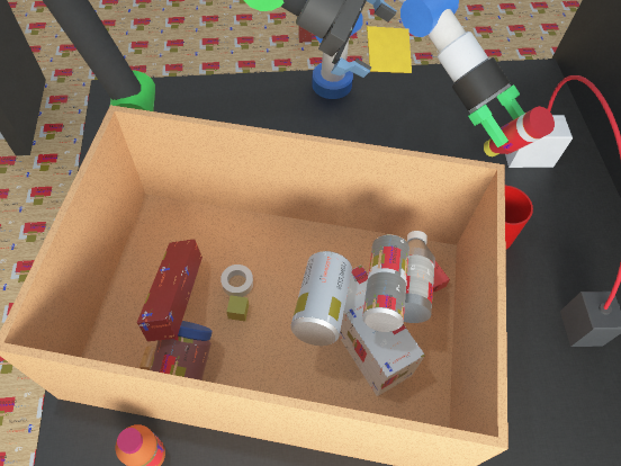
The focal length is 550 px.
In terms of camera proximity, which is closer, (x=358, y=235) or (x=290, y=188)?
(x=290, y=188)

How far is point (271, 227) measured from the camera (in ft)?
3.253

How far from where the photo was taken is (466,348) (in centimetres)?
80.2

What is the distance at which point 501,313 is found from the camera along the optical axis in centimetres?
68.4

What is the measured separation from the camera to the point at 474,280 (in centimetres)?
82.4

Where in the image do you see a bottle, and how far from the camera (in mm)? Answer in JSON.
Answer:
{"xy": [523, 132], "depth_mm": 877}

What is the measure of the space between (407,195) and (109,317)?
526mm

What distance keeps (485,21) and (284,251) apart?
2.125 metres

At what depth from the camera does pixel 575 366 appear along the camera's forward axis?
0.882 metres

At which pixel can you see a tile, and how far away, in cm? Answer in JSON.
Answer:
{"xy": [389, 50], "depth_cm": 84.3}

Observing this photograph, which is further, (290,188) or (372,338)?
(290,188)

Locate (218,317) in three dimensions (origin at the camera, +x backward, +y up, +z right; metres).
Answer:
(-0.896, -0.140, -0.151)

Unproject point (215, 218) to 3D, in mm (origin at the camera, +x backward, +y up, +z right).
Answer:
(-997, 25, -174)

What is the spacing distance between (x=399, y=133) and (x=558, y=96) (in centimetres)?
36.9

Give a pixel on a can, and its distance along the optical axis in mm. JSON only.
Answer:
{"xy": [322, 298], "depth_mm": 728}

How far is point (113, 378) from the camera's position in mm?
648

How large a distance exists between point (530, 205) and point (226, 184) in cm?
51.6

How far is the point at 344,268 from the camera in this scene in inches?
30.51

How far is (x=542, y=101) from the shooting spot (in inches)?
46.77
